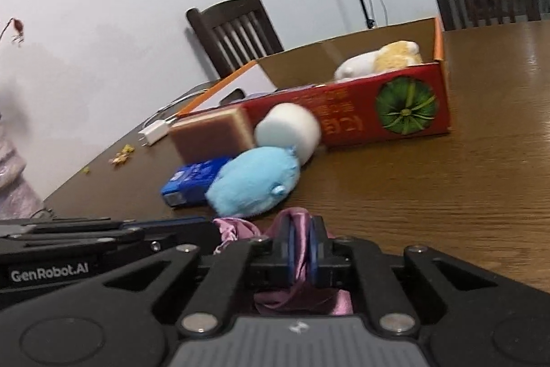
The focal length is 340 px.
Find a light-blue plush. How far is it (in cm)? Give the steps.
Pixel: (262, 176)
Opposite edges: (214, 209), (295, 155)
Apparent size = sqrt((295 - 214)^2 + (209 - 155)^2) = 97 px
Physical size ≈ 8.6 cm
Depth = focal length * physical size / apparent size = 340 * 8.6 / 97 = 30.1 cm
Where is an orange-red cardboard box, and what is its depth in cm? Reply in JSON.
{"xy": [403, 102], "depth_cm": 29.1}
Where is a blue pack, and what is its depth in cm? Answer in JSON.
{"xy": [187, 188], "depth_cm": 33.1}
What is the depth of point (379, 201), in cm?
25.0
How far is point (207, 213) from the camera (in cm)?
32.1
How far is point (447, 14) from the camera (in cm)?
120.8
